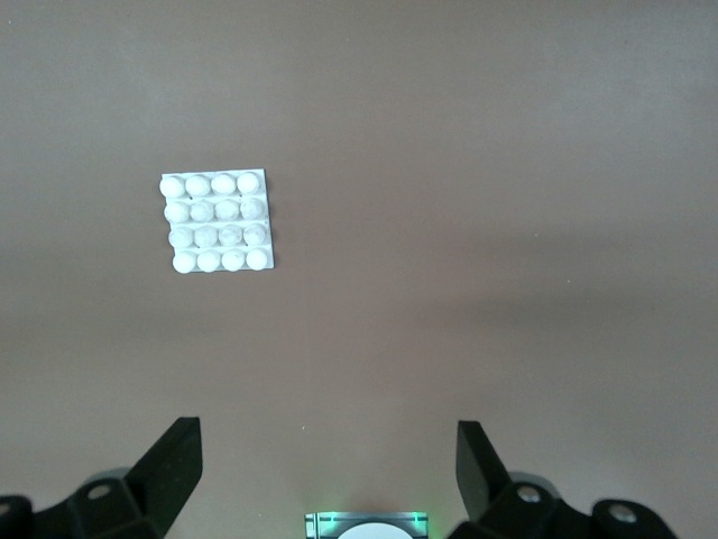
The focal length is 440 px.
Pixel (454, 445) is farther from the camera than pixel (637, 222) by 3.8in.
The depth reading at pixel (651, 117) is 20.4in.
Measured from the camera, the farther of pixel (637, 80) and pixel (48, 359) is pixel (48, 359).
